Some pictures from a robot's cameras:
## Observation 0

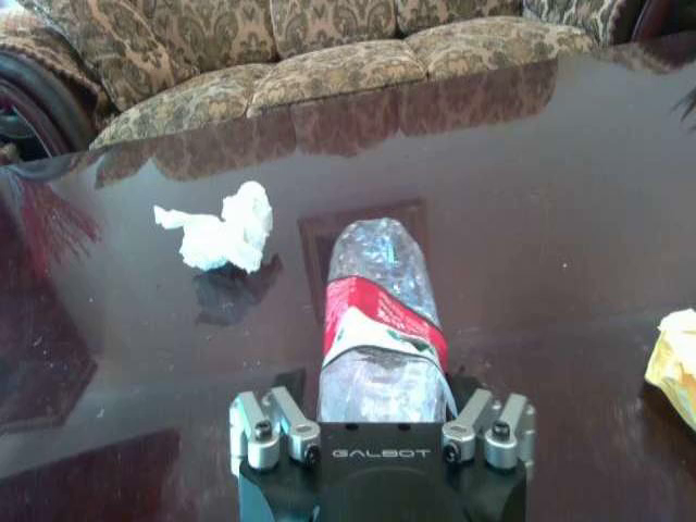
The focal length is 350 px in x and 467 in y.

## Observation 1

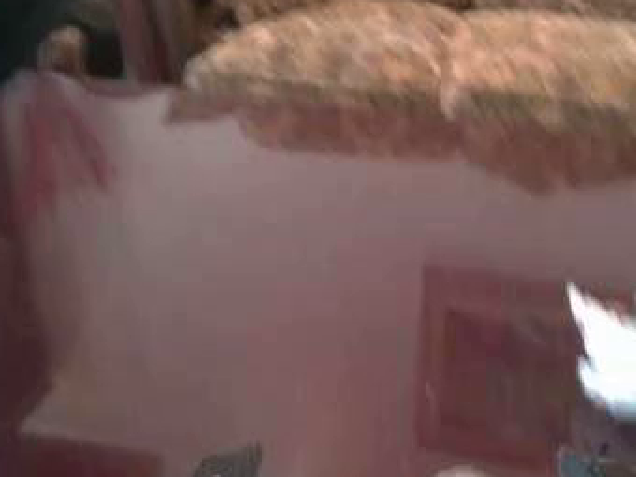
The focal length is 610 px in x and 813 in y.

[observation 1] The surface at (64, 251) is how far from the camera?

From where the picture was taken, the surface at (64, 251) is about 558 mm away.

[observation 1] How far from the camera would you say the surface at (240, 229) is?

Seen from the camera, the surface at (240, 229) lies at a depth of 590 mm.

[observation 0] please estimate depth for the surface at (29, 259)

Seen from the camera, the surface at (29, 259) lies at a depth of 441 mm.

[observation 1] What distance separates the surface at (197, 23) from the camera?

In camera coordinates, the surface at (197, 23) has a depth of 1353 mm.

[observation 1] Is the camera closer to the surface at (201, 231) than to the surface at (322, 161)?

Yes

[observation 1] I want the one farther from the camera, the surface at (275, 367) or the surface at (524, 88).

Comparing the surface at (275, 367) with the surface at (524, 88), the object at greater depth is the surface at (524, 88).

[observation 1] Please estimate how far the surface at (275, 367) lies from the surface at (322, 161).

From the surface at (275, 367) to the surface at (322, 161) it is 315 mm.

